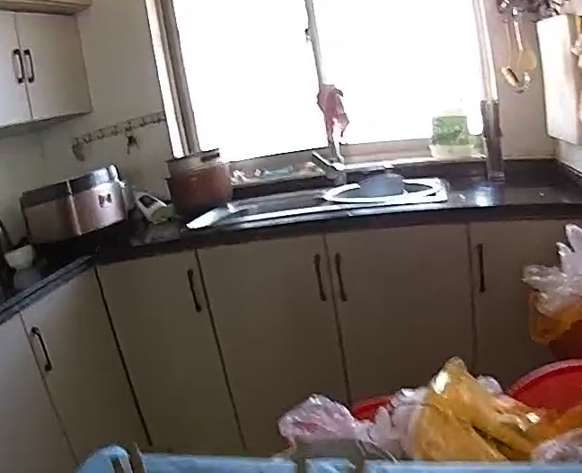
> Does the spot at column 570, row 109 appear deeper in the image than the spot at column 409, row 66?
no
> Does the spot at column 248, row 123 appear deeper in the image than the spot at column 193, row 225?
yes
> Does the spot at column 63, row 269 appear deeper in the image than the spot at column 237, row 30?
no
> Could you estimate how far the spot at column 546, row 144 is from the camera?
1.68 m
> The spot at column 570, row 109 and the spot at column 546, row 144: distance?
0.35 m
> Using depth, how far is the spot at column 237, row 30 from the spot at column 409, row 66?
0.65 m
